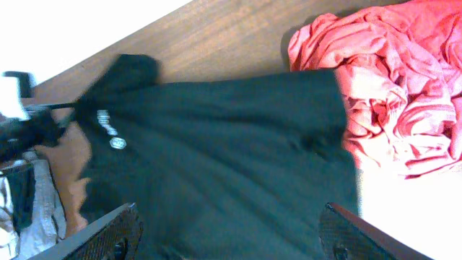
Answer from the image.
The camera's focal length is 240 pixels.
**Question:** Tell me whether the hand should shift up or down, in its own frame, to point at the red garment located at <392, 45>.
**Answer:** up

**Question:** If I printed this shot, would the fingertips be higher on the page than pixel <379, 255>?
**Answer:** yep

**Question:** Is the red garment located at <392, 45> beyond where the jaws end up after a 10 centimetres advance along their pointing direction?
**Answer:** yep

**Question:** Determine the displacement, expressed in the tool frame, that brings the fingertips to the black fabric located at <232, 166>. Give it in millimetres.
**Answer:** right by 4, down by 160 and forward by 276

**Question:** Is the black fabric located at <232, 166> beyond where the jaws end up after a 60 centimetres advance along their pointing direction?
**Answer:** nope

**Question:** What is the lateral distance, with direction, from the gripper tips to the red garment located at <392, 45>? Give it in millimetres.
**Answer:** right by 268

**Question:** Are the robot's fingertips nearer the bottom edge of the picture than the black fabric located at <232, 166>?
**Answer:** yep

